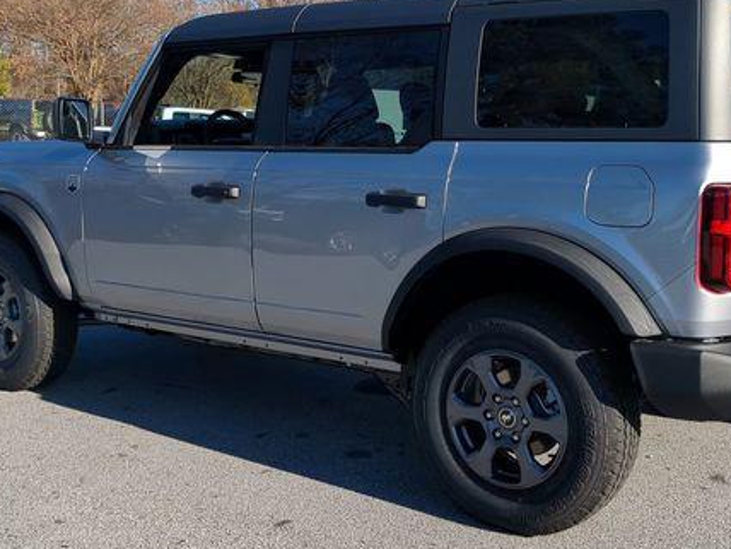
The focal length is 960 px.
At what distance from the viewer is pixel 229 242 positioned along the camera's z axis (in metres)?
4.35

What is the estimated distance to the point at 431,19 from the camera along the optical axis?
382cm

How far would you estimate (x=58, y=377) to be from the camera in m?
5.70

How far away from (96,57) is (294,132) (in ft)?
98.2

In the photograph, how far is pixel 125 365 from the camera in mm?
6184

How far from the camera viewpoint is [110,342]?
6772mm

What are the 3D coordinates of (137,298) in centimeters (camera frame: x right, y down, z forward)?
(-113, 12, 485)

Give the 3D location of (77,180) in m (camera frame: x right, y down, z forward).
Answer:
(-1.47, -0.48, 5.00)

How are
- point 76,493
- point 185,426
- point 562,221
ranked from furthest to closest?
1. point 185,426
2. point 76,493
3. point 562,221

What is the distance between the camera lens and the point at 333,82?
13.6 ft

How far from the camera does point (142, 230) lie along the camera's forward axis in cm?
471

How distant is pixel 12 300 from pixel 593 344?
3.40 m

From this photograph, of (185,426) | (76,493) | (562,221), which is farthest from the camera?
(185,426)

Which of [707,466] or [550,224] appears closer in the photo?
[550,224]

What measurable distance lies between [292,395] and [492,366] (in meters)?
2.07

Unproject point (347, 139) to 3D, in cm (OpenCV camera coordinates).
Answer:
(-8, -57, 405)

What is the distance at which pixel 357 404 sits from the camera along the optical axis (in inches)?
208

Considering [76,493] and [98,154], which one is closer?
[76,493]

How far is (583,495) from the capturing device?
342 centimetres

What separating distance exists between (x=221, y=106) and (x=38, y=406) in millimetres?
1907

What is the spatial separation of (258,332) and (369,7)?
1528 millimetres

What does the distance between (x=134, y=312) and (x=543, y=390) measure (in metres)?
2.31

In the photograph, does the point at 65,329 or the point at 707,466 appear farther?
the point at 65,329
